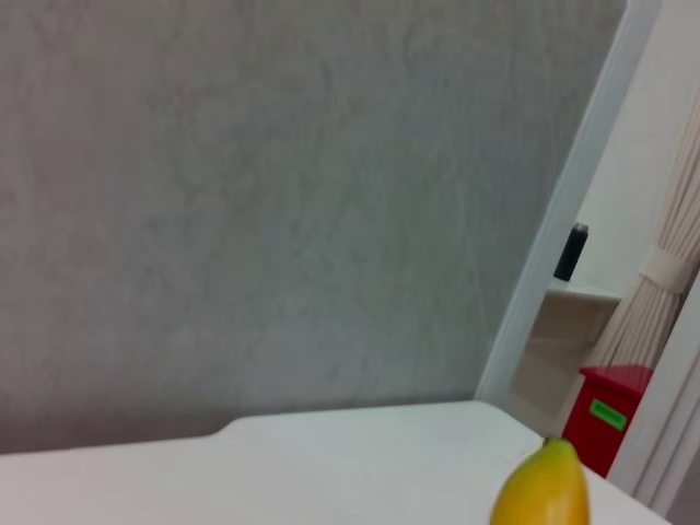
Report the depth value at the surface at (277, 376). Use cm.
Answer: roughly 57.4 cm
Checking: how far is the surface at (539, 44) from my camera right now? Use cm.
Answer: roughly 64.6 cm
I'm trying to tell which is farther from the camera, the surface at (95, 401) or the surface at (560, 203).
Answer: the surface at (560, 203)
Compared with the surface at (698, 364), is the surface at (458, 65) farther from the camera?
Answer: no
Estimate the true distance between the surface at (539, 44) and the surface at (95, 401). Use cm.
Answer: roughly 50.7 cm
